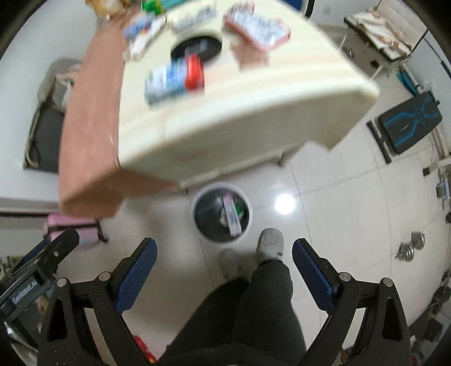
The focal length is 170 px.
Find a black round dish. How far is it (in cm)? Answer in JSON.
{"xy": [197, 48], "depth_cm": 22.5}
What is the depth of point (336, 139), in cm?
35.3
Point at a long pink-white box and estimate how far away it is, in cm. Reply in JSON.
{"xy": [232, 216], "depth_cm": 69.4}
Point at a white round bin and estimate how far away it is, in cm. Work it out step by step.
Pixel: (198, 224)
Edge pixels: (206, 186), (236, 239)
Span in the image = √((236 - 206)² + (239 - 186)²) = 61 px
Actual span ≈ 24.2 cm
Distance from the camera = focal length × actual span / span in the image = 170 × 24.2 / 61 = 67.4 cm
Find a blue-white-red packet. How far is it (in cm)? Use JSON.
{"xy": [175, 77], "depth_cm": 20.4}
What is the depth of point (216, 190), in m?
0.70
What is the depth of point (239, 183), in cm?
90.2
